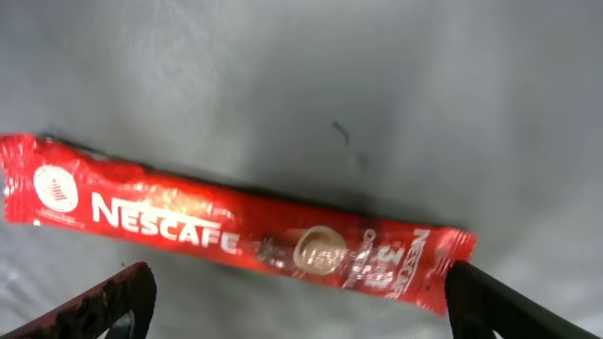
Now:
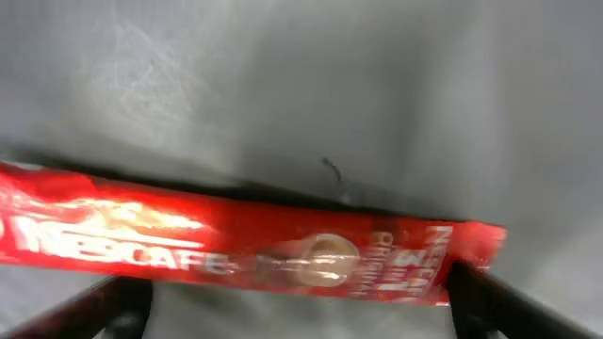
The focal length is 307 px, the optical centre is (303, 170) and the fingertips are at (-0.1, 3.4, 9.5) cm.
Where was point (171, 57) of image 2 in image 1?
[202, 29]
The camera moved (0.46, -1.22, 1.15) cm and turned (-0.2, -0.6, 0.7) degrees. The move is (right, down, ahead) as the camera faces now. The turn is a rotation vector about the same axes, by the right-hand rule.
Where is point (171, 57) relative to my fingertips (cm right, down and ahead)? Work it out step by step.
In image 1: (202, 29)
Lens distortion: small
Without the rotation = (202, 29) rotated by (0.2, 0.6, -0.7) degrees = (204, 29)
Parallax in x = 204 - 171 = 33 px
Pixels from centre = 204 - 303 = -99 px
Depth = (focal length * move right - pixels from centre * move ahead) / parallax = (307 * 0.46 - (-99) * 1.15) / 33 = (141.22 - (-113.85)) / 33 = 255.07 / 33 = 7.7 cm
Right of the camera = (x - centre x) * depth / focal length = (171 - 303) * 7.7 / 307 = -3.3 cm
Down from the camera = (y - centre y) * depth / focal length = (57 - 170) * 7.7 / 307 = -2.8 cm
Offset = (right, down, depth) - fingertips = (-3.3, -2.8, 7.7) - (-0.1, 3.4, 9.5) = (-3.2, -6.2, -1.8) cm
Between the fingers? no
